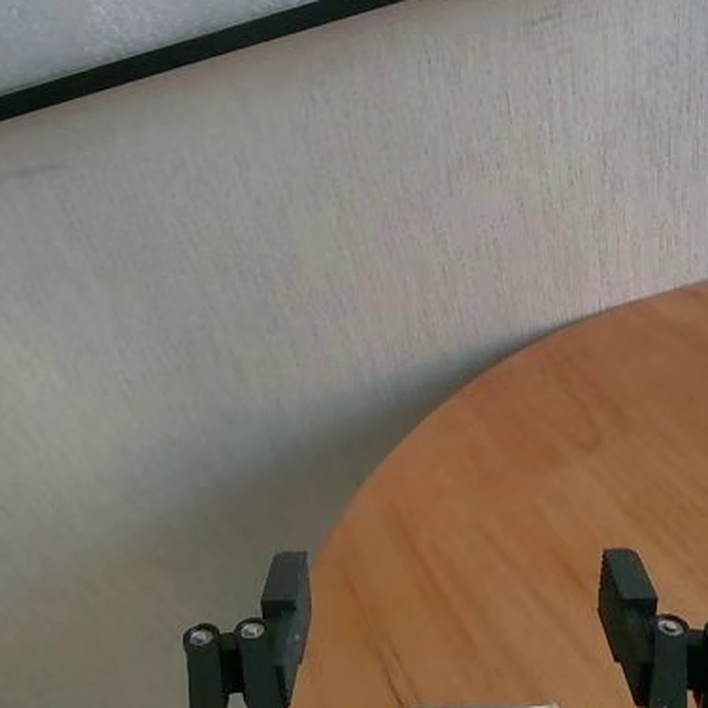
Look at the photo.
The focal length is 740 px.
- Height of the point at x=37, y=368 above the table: 0.083 meters.
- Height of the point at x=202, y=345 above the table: 0.064 meters.
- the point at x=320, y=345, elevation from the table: 0.038 meters.
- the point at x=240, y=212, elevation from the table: 0.147 meters.
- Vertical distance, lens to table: 0.317 meters.
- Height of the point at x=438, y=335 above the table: 0.017 meters.
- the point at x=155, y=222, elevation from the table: 0.157 meters.
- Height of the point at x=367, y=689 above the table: 0.000 meters.
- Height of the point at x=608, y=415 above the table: 0.000 meters.
